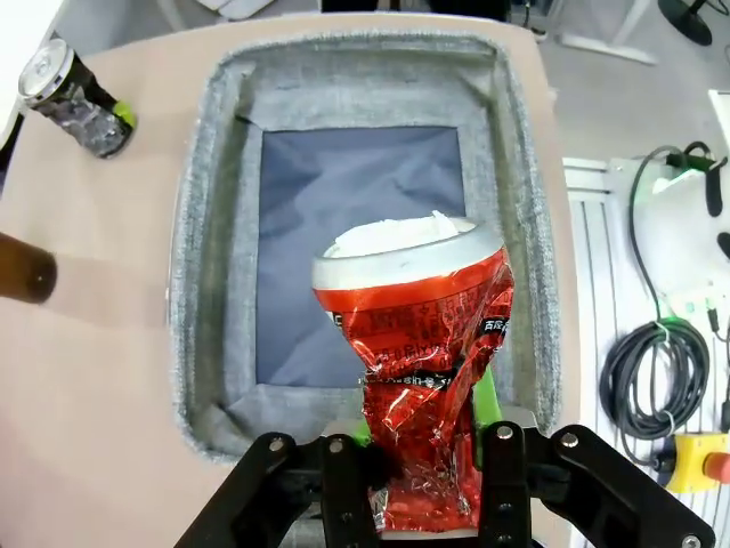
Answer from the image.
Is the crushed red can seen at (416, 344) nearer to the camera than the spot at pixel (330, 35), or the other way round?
crushed red can seen at (416, 344)
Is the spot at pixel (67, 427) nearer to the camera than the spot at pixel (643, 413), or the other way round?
spot at pixel (67, 427)
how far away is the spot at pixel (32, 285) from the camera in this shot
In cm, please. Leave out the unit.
29.1
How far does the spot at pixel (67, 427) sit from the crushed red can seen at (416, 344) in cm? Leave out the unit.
35.9
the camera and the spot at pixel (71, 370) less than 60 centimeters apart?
Yes
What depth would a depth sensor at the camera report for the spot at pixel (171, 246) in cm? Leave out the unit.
32.0
